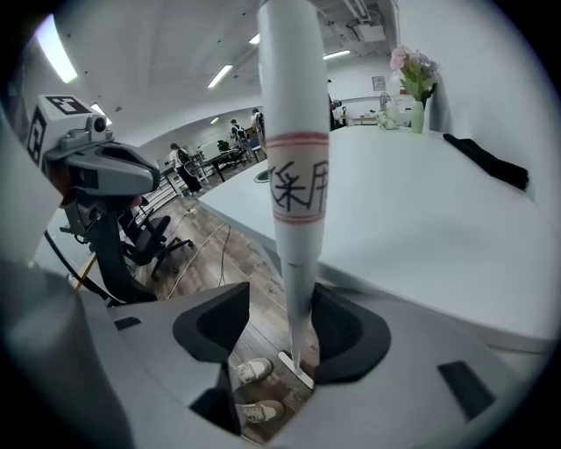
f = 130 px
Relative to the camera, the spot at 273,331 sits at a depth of 59.7 cm.
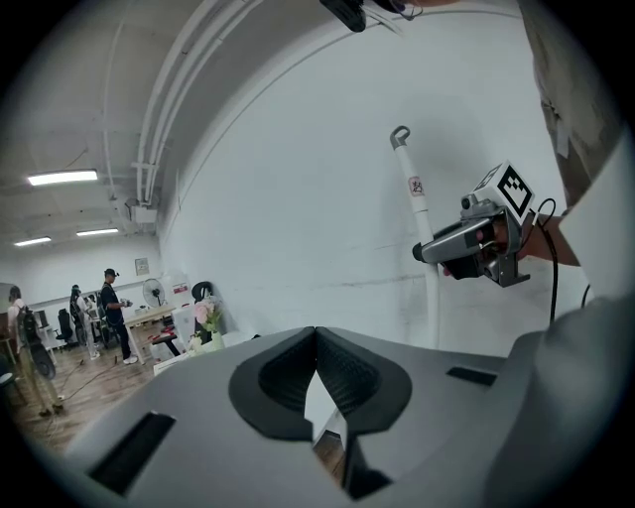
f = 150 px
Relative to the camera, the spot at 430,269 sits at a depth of 17.1 cm.
